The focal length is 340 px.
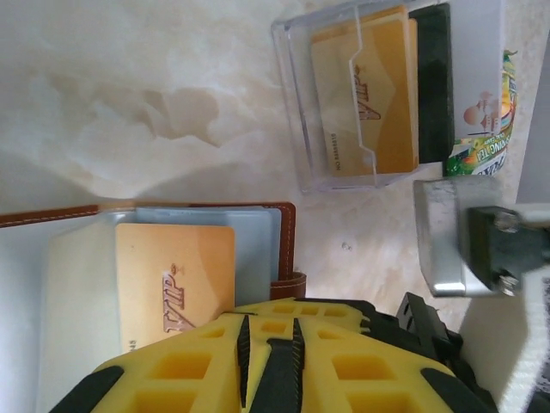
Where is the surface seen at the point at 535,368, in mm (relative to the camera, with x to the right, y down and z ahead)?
(80, 48, 100)

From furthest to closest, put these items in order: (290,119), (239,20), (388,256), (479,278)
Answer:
(388,256), (290,119), (239,20), (479,278)

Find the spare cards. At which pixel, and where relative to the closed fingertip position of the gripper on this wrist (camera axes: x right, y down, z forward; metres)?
(365,95), offset (0.057, -0.102, 0.109)

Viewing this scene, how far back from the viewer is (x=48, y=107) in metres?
0.13

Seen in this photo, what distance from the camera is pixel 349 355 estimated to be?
7.0 centimetres

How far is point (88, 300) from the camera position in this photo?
0.493 feet

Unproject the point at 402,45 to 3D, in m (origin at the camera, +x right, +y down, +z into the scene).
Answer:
(0.073, -0.090, 0.184)

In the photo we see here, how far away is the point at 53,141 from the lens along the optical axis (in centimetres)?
13.4

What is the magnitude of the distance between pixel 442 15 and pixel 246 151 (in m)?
0.14

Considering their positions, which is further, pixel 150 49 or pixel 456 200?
pixel 150 49

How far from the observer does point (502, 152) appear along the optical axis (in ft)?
1.27

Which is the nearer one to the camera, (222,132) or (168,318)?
(168,318)

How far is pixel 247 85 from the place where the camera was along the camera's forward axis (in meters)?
0.19

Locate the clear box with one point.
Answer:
[301, 113]

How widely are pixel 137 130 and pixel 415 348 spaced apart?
0.14 meters

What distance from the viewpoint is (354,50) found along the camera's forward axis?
195 mm

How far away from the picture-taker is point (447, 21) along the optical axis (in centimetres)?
19.0

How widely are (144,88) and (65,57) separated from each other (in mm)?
32

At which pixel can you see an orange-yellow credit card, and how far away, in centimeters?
(176, 275), 15.1 centimeters

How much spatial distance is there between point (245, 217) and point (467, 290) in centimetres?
9.5
